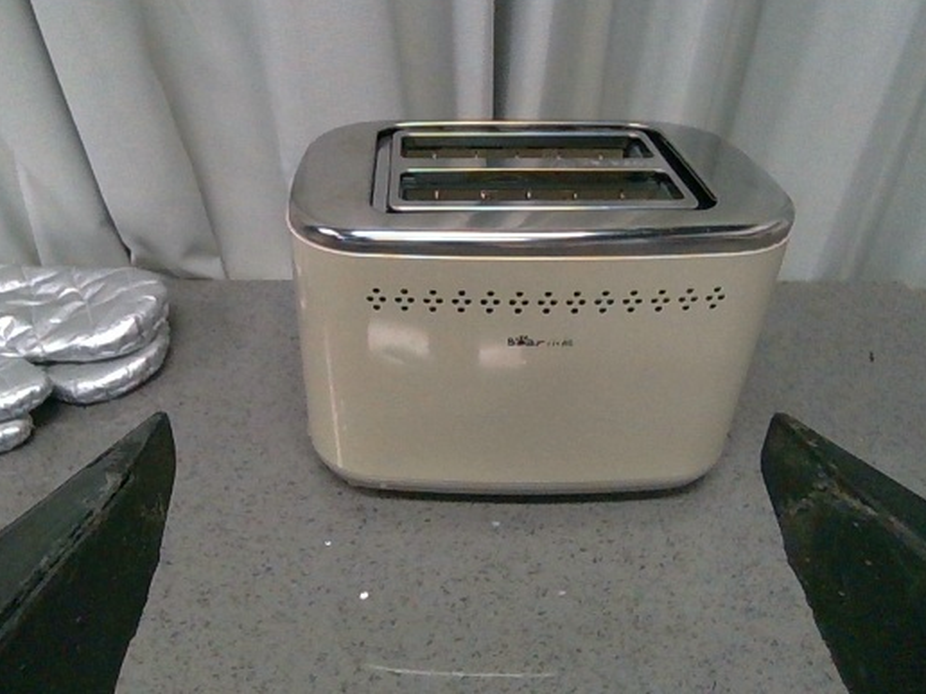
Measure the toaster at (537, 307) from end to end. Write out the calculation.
True size ≈ 23.0 cm
Opposite edges: (298, 307), (765, 307)
Apparent size = 765 − 298 = 467 px
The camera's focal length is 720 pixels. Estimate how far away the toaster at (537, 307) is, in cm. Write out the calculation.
Distance = focal length × true size / apparent size = 720 × 23.0 / 467 = 35.5 cm
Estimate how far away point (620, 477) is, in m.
0.403
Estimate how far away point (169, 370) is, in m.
0.533
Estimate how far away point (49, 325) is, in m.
0.510
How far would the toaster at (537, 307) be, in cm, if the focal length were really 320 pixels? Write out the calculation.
Distance = focal length × true size / apparent size = 320 × 23.0 / 467 = 15.8 cm
